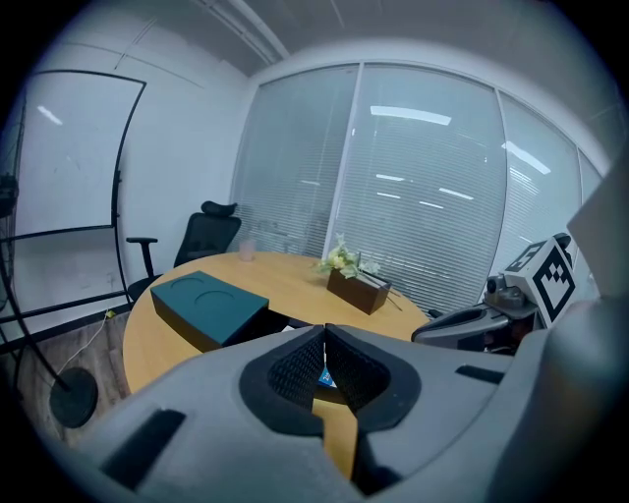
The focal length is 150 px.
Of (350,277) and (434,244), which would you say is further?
(434,244)

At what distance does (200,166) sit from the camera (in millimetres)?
1055

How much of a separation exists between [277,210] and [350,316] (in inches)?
38.64

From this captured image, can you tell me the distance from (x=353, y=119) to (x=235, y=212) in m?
1.286

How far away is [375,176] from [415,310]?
782 mm

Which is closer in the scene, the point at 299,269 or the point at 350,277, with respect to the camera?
the point at 350,277

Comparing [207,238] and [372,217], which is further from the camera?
[207,238]

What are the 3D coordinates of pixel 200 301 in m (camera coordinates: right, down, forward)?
(-0.236, 0.098, 0.245)

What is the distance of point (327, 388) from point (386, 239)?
0.845 meters

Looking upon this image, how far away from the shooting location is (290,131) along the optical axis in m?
1.006

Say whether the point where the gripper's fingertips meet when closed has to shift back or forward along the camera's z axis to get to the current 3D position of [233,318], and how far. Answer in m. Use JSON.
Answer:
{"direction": "forward", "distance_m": 0.121}

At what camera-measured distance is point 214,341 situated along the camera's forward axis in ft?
0.582

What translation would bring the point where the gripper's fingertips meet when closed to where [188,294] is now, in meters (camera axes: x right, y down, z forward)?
(-0.283, 0.035, 0.139)

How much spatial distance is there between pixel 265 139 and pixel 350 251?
1.218 metres

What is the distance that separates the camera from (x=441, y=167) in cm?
66.7

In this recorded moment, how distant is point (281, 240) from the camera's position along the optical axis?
3.793 ft

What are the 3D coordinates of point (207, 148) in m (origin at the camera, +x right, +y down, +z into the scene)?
(-1.056, -0.996, 1.051)

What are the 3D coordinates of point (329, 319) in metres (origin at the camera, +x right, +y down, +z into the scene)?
(0.032, 0.190, 0.396)

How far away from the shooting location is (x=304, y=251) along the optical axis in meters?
1.090

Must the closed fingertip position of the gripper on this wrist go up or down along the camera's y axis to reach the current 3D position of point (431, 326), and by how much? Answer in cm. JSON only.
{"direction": "down", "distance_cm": 3.6}

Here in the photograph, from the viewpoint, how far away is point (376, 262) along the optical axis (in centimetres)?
89.6

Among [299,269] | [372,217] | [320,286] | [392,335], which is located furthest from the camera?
[372,217]

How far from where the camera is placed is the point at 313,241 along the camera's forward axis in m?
1.054

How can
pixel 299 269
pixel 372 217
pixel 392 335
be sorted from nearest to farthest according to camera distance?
pixel 392 335 < pixel 299 269 < pixel 372 217

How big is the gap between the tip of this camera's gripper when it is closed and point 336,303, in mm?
400

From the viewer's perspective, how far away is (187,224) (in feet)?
3.630

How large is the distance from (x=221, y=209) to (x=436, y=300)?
69.68 inches
